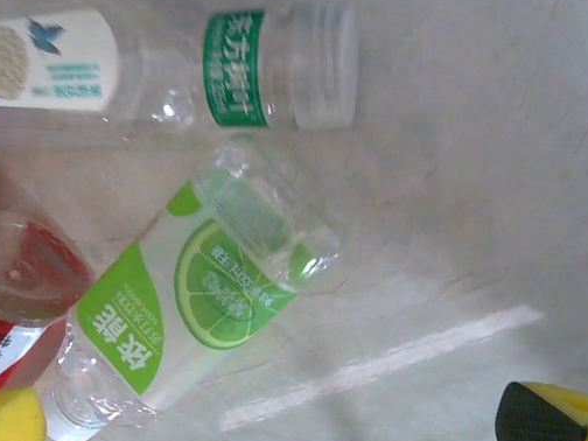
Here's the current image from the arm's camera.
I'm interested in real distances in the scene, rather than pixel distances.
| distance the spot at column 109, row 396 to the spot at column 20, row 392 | 0.100 metres. |
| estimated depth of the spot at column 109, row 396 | 0.172 metres. |
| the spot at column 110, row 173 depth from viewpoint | 0.215 metres. |
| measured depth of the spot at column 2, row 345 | 0.169 metres. |
